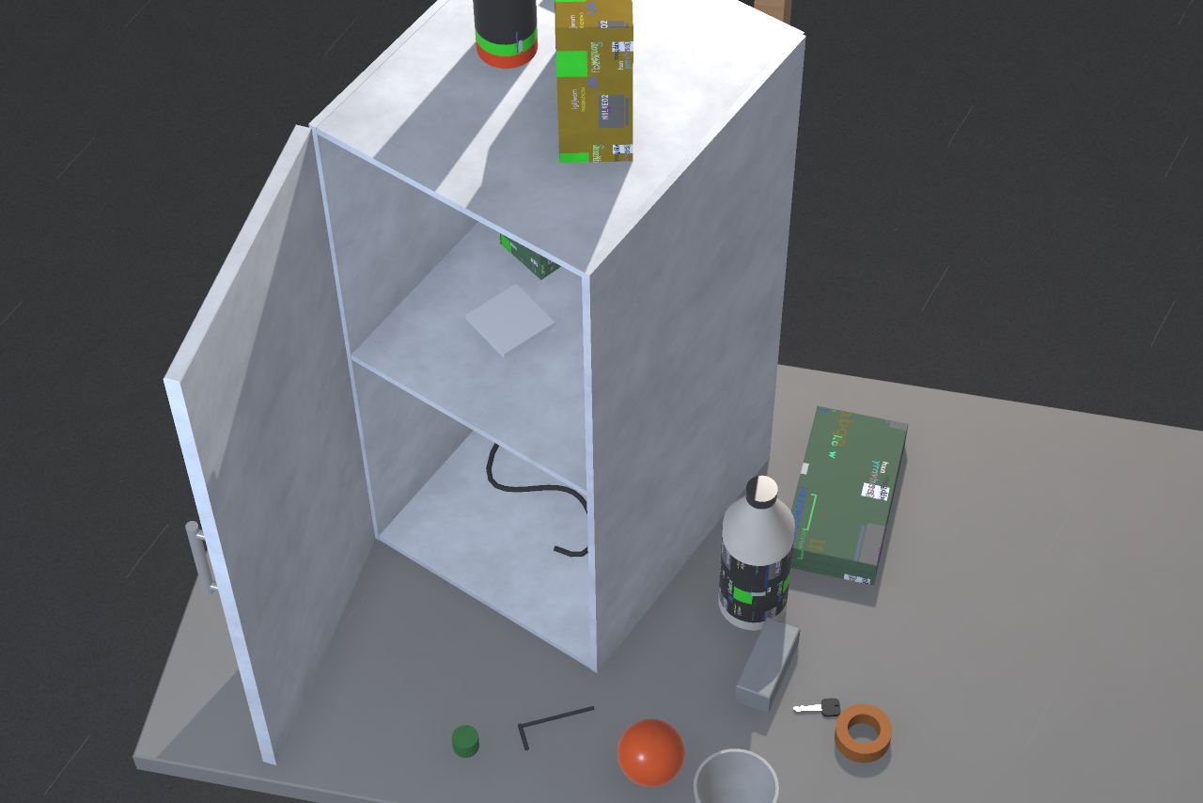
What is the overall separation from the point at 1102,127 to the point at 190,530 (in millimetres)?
2226

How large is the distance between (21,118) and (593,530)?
204.5 cm

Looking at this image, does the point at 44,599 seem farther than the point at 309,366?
Yes

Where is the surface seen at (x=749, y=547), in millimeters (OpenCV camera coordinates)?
(142, 140, 2281)

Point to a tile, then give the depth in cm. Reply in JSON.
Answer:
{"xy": [510, 321], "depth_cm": 222.2}

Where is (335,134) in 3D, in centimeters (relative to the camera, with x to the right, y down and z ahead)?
(-21.8, -21.9, 195.5)

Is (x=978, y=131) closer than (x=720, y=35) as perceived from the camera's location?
No

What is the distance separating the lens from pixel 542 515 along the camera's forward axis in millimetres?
2471

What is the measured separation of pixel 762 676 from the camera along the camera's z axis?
7.640 ft

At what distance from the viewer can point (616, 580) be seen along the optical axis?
89.78 inches

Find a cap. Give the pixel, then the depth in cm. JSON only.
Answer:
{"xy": [465, 741], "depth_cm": 230.3}

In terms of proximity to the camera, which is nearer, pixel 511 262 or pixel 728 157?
pixel 728 157

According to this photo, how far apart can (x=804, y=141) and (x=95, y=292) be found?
114.9 cm

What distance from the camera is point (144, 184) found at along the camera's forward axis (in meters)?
3.79

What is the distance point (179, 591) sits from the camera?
3.34 meters

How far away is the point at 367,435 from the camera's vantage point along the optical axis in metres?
2.32

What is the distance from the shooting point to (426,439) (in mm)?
2444

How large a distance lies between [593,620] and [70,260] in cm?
168.9

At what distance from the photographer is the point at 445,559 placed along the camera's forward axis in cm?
244.0
